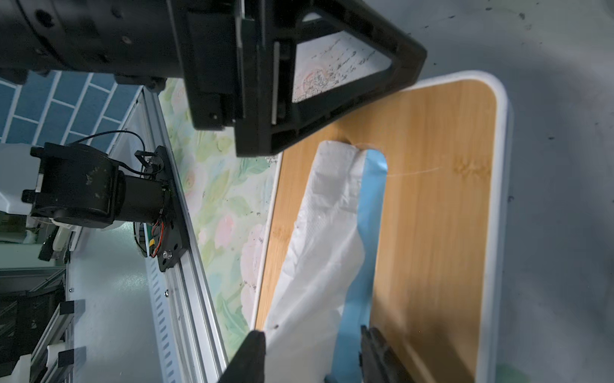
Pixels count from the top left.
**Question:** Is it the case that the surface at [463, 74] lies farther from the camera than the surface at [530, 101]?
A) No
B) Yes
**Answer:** A)

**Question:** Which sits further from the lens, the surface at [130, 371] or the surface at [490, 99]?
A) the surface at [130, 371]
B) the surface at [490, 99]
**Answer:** A)

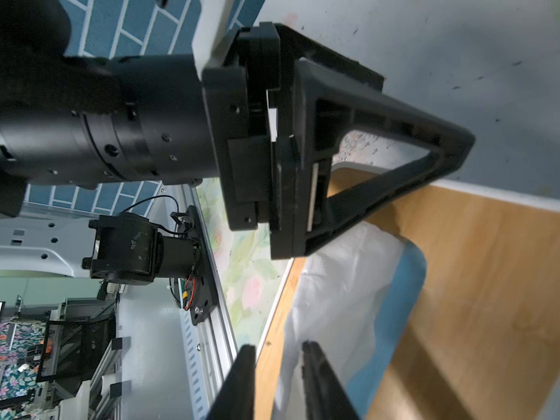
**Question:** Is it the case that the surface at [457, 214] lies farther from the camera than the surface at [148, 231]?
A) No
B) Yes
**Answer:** A)

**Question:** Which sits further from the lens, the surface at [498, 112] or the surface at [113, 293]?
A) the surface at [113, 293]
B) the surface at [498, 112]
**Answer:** A)

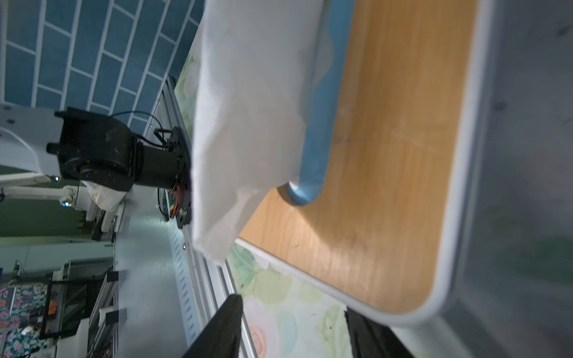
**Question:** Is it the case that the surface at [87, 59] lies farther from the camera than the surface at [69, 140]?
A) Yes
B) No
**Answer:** A)

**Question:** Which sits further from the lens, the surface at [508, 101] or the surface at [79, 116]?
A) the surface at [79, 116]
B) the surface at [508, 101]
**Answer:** A)

